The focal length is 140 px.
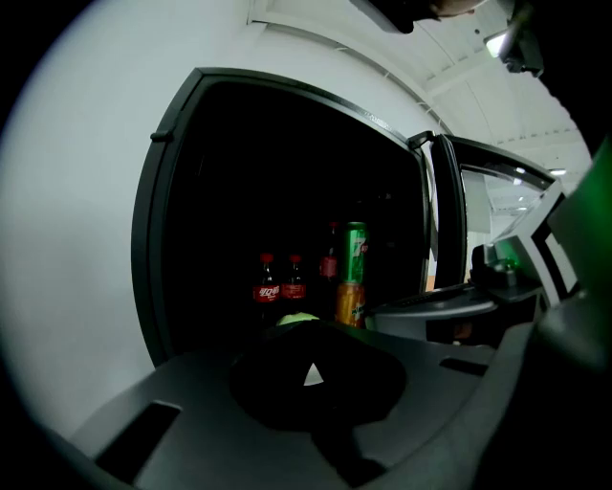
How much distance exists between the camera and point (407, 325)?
8.6 centimetres

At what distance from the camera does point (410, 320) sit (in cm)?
8.5

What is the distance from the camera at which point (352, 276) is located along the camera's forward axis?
0.874ft

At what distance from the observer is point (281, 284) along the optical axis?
0.319 meters

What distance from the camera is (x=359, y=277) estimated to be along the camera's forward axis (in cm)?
26.6

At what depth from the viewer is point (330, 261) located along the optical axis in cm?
33.0

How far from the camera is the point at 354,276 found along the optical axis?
10.47 inches

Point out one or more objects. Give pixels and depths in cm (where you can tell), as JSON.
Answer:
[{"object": "orange can", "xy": [350, 302], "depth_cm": 26.3}, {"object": "dark fridge", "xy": [248, 172]}, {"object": "green can", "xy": [356, 251], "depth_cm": 26.6}]
